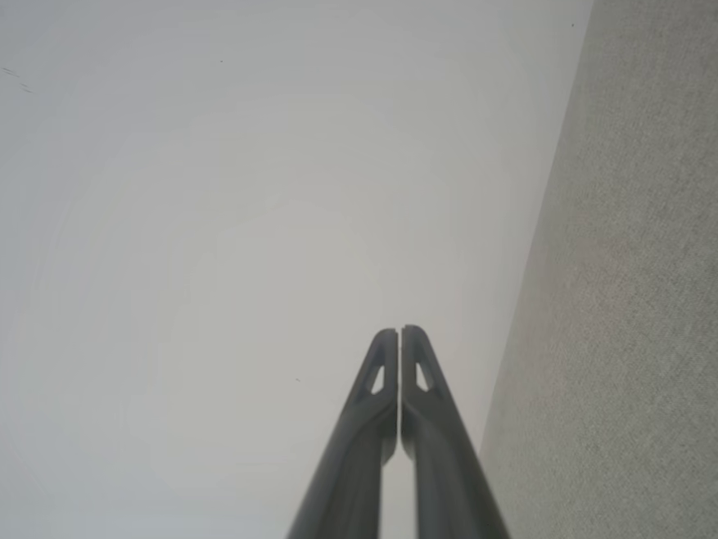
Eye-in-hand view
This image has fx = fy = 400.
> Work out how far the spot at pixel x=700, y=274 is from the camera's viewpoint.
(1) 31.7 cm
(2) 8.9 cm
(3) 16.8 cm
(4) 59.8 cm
(3)
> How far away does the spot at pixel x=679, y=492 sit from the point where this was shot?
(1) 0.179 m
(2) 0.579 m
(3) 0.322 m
(1)
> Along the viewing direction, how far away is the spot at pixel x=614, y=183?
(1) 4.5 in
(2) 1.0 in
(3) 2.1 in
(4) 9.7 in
(4)
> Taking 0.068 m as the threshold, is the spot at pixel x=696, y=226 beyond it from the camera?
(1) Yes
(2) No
(1)
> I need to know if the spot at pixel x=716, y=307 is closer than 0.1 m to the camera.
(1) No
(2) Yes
(1)
